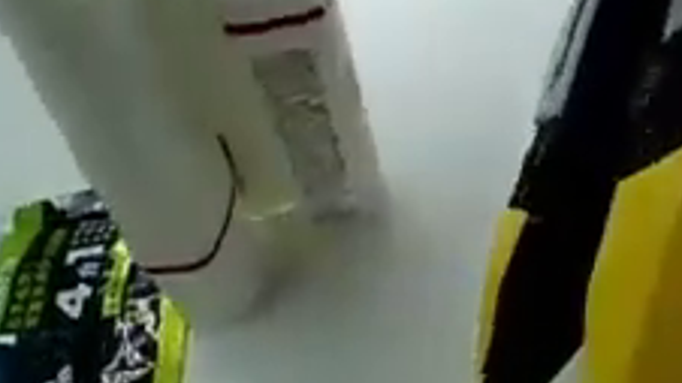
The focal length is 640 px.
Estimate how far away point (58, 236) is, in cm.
24.6
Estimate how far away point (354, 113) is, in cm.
18.6
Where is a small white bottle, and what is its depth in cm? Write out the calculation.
Location: (288, 31)
Edges: (242, 56), (345, 30)
Size in pixels = √((345 - 242)² + (56 - 30)²) = 106 px
True size ≈ 2.9 cm
Depth = focal length · true size / size in pixels = 640 · 2.9 / 106 = 17.5 cm
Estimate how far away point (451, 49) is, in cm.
28.7
